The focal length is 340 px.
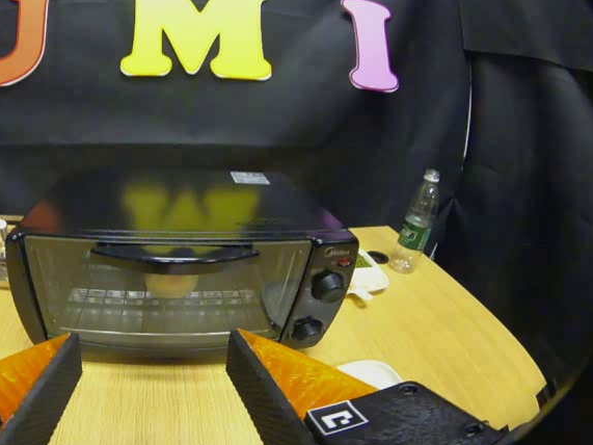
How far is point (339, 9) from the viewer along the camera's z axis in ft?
2.33

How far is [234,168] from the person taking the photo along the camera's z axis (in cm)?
76.2

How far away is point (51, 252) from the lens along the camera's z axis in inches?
8.69

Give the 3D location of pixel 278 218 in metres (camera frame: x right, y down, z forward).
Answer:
(-0.018, -0.004, 0.333)

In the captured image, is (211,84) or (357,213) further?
(357,213)

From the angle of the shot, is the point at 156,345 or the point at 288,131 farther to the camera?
the point at 288,131

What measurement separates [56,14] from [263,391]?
79.4 centimetres

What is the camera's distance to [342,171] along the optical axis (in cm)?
88.1

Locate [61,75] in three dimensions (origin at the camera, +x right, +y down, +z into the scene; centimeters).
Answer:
(-45.7, -35.4, 49.3)

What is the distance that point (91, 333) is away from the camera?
0.28 meters

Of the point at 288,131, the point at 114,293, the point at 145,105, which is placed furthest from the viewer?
the point at 288,131

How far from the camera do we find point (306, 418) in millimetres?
81

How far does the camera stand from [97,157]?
0.60 metres

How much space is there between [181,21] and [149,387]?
29.76 inches

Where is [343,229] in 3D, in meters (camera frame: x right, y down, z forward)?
(0.048, 0.008, 0.336)

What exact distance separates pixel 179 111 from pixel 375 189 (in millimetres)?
589

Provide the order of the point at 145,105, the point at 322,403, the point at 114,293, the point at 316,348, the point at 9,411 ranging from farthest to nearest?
1. the point at 145,105
2. the point at 316,348
3. the point at 114,293
4. the point at 322,403
5. the point at 9,411

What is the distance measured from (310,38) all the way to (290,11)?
9.1 centimetres

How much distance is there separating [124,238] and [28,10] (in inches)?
26.37

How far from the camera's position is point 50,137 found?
53.6cm

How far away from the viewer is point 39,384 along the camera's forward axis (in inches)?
2.86

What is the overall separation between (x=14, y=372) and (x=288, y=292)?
0.27 m

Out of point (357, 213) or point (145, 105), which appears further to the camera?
point (357, 213)
